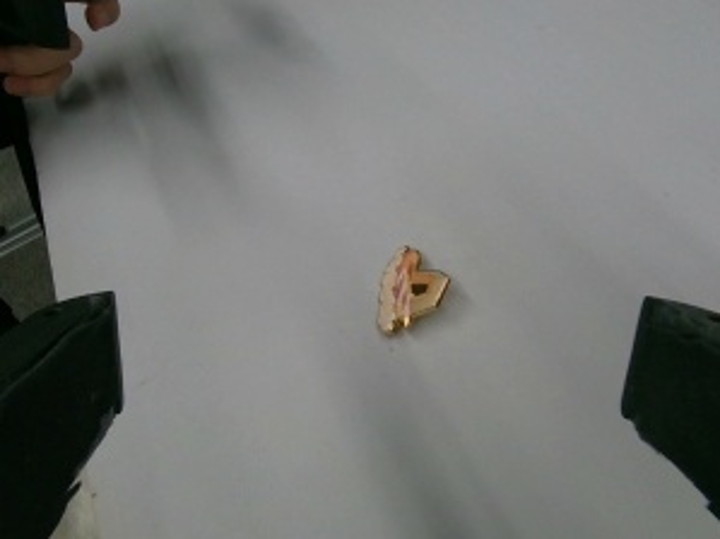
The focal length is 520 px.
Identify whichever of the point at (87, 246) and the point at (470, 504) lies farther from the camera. point at (87, 246)
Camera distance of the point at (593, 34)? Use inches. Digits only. 10.6
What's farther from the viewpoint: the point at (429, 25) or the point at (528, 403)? point at (429, 25)
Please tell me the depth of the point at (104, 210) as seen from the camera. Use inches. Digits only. 11.0
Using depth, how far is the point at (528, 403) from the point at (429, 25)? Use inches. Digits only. 8.6
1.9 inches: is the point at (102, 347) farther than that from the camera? yes
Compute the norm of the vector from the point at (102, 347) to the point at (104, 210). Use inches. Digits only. 9.4
